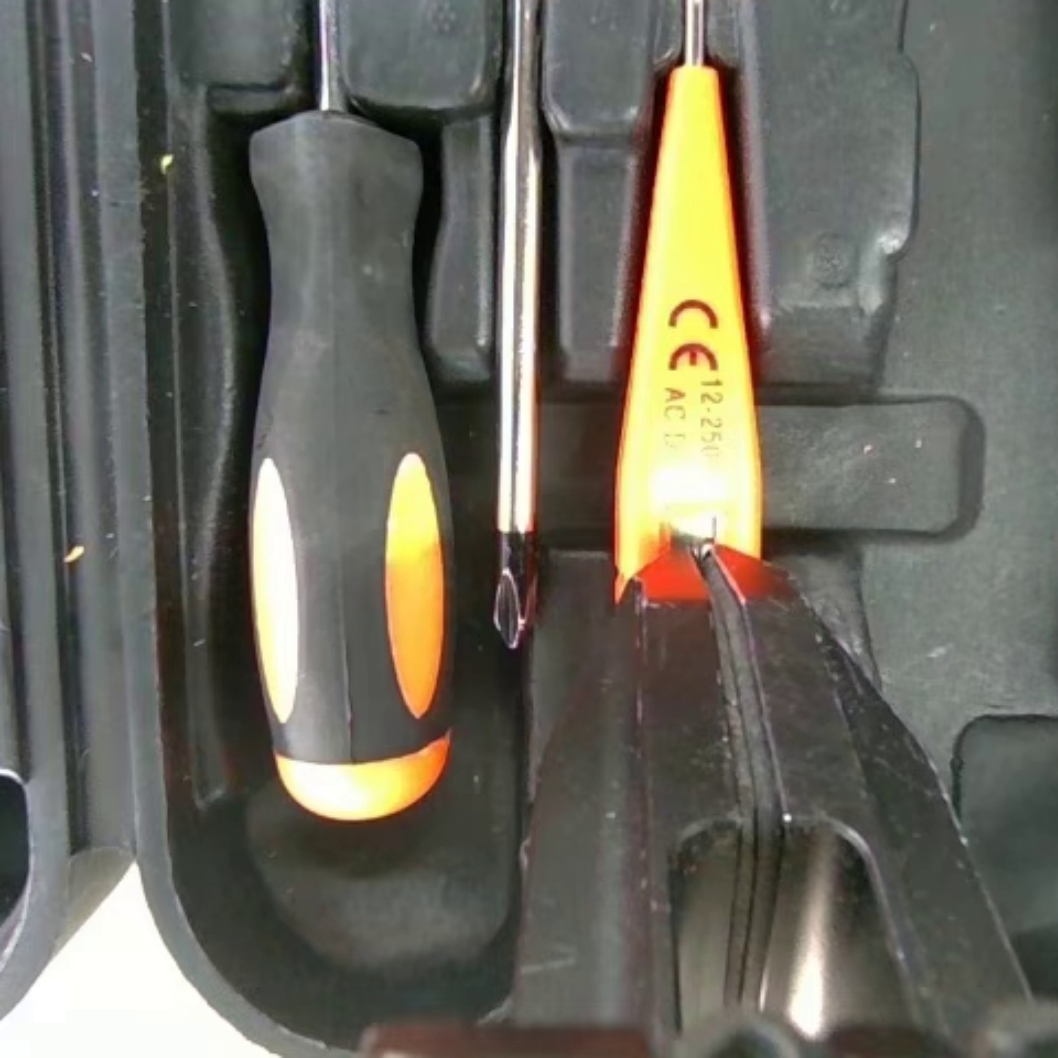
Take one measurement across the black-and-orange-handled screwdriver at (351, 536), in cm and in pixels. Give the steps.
Actual size ≈ 8.0 cm
Endpoints: (351, 115), (351, 821)
Size in pixels = 821 - 115 = 706 px
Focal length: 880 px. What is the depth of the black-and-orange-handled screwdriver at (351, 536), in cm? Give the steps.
Depth = focal length * actual size / size in pixels = 880 * 8.0 / 706 = 10.0 cm
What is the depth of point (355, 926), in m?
0.11
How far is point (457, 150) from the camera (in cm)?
10.2
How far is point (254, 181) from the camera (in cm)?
10.0
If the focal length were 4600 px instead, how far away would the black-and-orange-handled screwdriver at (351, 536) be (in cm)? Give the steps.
Depth = focal length * actual size / size in pixels = 4600 * 8.0 / 706 = 52.1 cm
